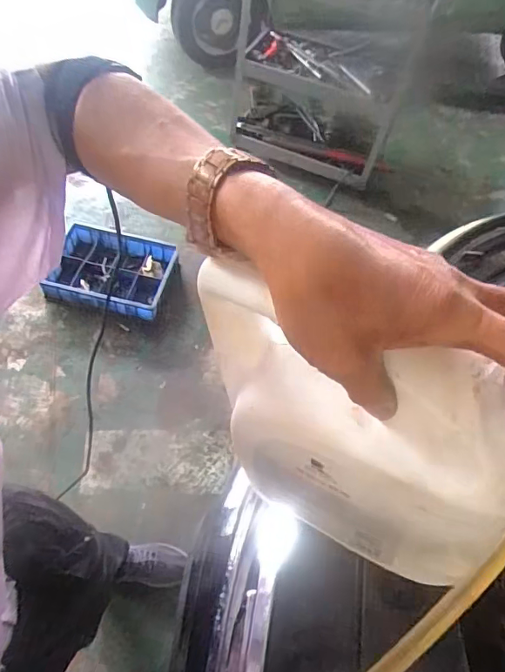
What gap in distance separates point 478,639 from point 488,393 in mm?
532

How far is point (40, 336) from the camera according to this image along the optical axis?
65.03 inches

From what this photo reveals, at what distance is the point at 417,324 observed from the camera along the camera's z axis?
0.688 ft

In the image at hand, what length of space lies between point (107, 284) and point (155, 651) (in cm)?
114.4

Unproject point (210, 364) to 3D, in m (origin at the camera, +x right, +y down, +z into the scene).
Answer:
(-0.142, 0.096, 1.641)

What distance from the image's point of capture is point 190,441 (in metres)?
1.49

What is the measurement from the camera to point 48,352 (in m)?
1.62

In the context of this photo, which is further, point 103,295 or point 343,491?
point 103,295

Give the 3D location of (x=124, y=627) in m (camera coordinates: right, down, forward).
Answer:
(-0.309, 0.706, 1.161)

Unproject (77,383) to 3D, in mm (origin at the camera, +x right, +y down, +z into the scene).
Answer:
(-567, 154, 1566)

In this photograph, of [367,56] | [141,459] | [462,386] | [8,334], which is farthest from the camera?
[367,56]

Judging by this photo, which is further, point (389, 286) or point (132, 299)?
point (132, 299)

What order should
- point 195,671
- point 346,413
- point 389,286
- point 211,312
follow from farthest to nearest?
point 195,671 > point 211,312 > point 346,413 > point 389,286

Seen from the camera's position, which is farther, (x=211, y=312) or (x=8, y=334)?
(x=8, y=334)

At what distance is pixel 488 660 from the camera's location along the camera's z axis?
1.915 feet

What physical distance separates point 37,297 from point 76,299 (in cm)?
14.8

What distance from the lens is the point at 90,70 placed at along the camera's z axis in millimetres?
305

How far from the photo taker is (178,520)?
1.35m

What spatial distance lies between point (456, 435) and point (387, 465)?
0.04 metres

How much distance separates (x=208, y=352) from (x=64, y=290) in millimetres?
531

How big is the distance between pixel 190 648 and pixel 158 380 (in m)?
0.77

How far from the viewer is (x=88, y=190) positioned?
1.84 meters

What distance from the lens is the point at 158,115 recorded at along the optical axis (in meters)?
0.28
